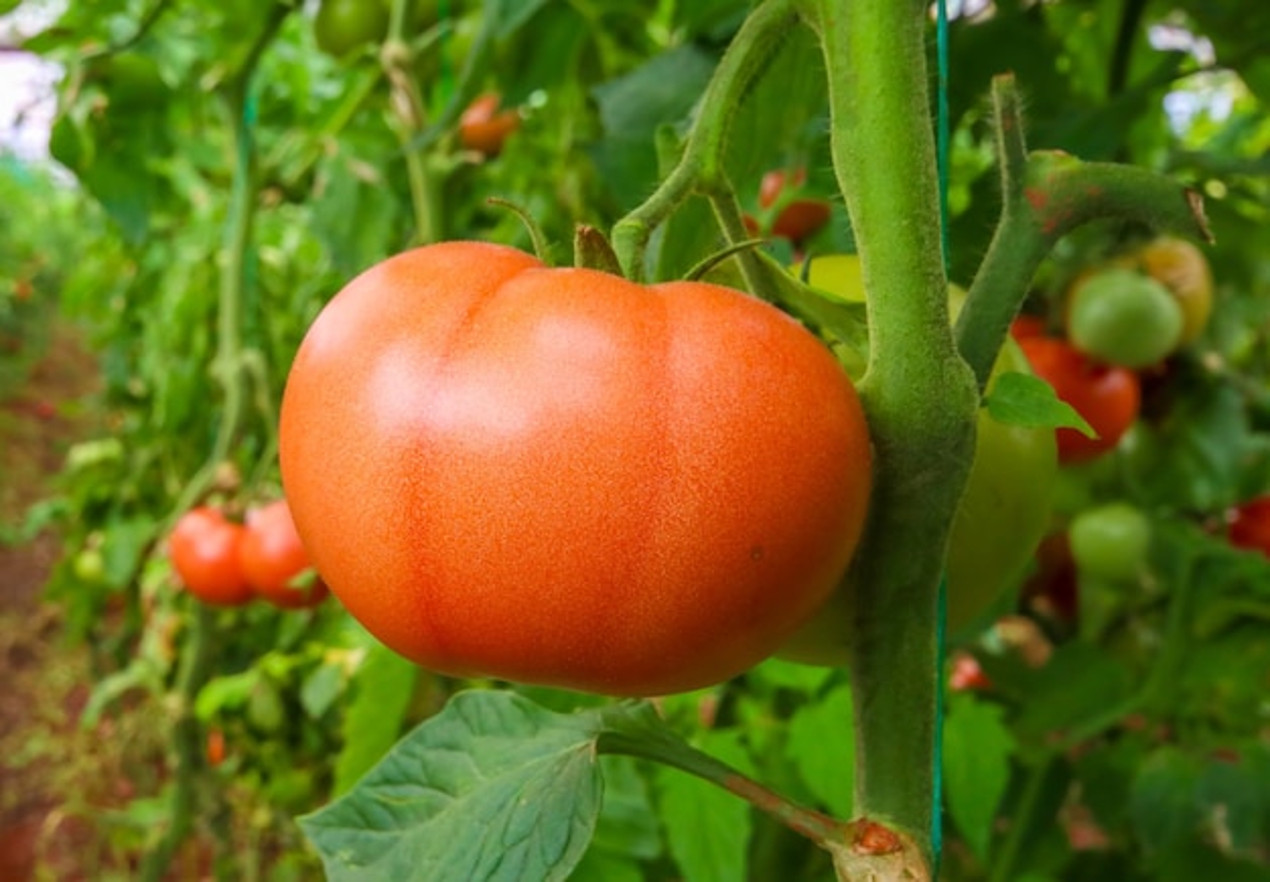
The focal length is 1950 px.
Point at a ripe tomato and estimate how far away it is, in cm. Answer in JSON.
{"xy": [569, 469], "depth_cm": 32.8}
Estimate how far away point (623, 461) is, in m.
0.329
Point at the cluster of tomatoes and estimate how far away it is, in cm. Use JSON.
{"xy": [1118, 337], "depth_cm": 57.8}
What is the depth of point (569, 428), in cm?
32.8
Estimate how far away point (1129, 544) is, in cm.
65.2
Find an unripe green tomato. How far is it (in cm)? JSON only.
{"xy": [978, 516], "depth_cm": 38.8}
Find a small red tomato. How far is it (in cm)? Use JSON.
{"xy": [1086, 394], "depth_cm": 56.7}
